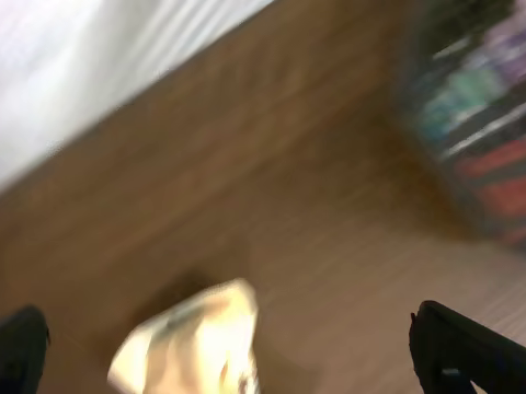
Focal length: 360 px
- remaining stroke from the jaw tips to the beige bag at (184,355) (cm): 15.2
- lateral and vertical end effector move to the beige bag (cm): left by 4.9 and down by 19.4
